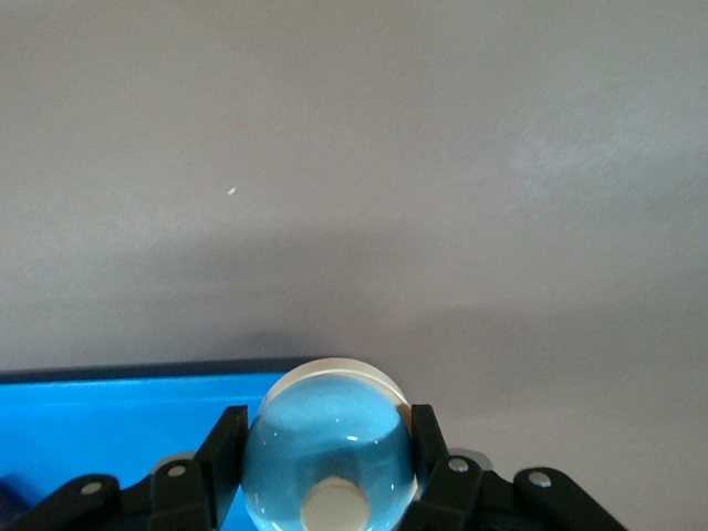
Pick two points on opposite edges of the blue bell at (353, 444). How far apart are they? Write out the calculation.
Real span ≈ 5.3 cm
Endpoints: (246, 444), (412, 444)
Span in pixels = 412 − 246 = 166 px
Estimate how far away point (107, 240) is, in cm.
26.3
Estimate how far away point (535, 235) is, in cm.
23.7
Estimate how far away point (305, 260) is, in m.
0.25
